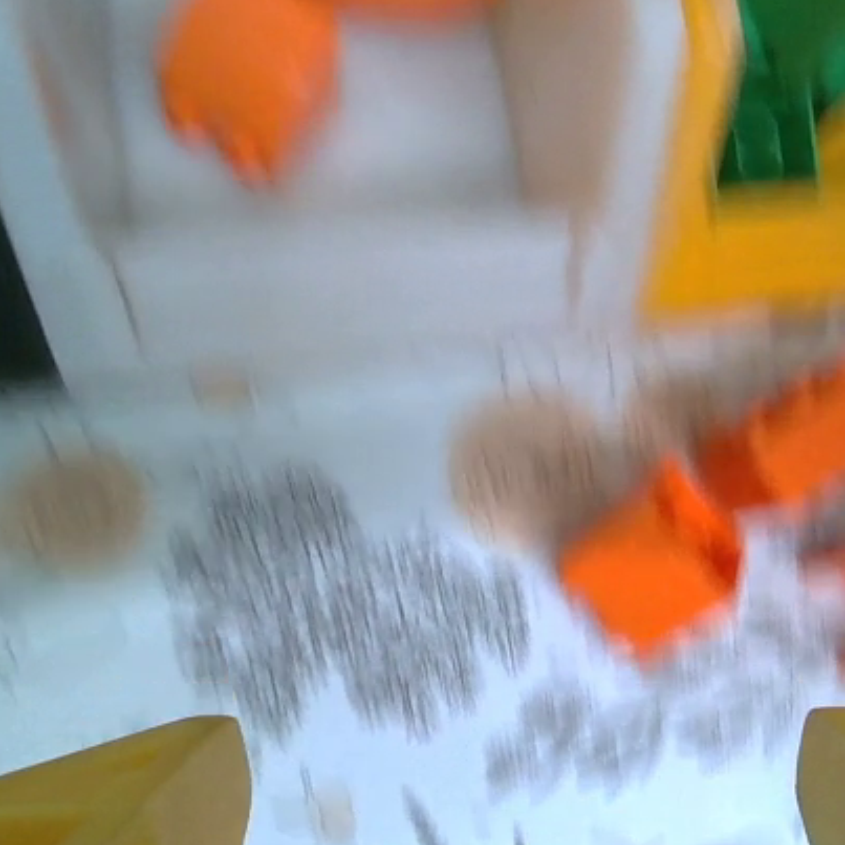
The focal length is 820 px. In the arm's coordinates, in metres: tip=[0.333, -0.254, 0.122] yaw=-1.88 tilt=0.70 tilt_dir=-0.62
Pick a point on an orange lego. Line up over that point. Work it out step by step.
Orange lego: pixel (252, 49)
Going straight down, the gripper lands at: (412, 685)
Offset right in the picture ≈ -0.041 m
Offset up in the picture ≈ 0.139 m
Picture right, in the arm's axes = (cos(yaw), sin(yaw)) = (cos(-1.88), sin(-1.88)) = (-0.304, -0.953)
Picture up, in the arm's axes = (-sin(yaw), cos(yaw)) = (0.953, -0.304)
Move = offset right * picture right + offset up * picture up = -0.041 * (-0.304, -0.953) + 0.139 * (0.953, -0.304) = (0.145, -0.003) m
Goal = tip + move = (0.333, -0.254) + (0.145, -0.003) = (0.478, -0.257) m
Distance to move = sqrt(0.145^2 + (-0.003)^2) = 0.145 m
Lined up to begin with (within 0.02 m)? 0.145 >= 0.02, so no
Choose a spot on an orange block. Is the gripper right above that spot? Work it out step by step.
Orange block: pixel (839, 418)
Going straight down, the gripper lands at: (412, 685)
Offset right in the picture ≈ 0.097 m
Offset up in the picture ≈ 0.060 m
Picture right, in the arm's axes = (cos(yaw), sin(yaw)) = (cos(-1.88), sin(-1.88)) = (-0.304, -0.953)
Picture up, in the arm's axes = (-sin(yaw), cos(yaw)) = (0.953, -0.304)
Move = offset right * picture right + offset up * picture up = 0.097 * (-0.304, -0.953) + 0.060 * (0.953, -0.304) = (0.028, -0.111) m
Goal = tip + move = (0.333, -0.254) + (0.028, -0.111) = (0.361, -0.365) m
Distance to move = sqrt(0.028^2 + (-0.111)^2) = 0.114 m
Lined up (within 0.02 m)? 0.114 >= 0.02, so no
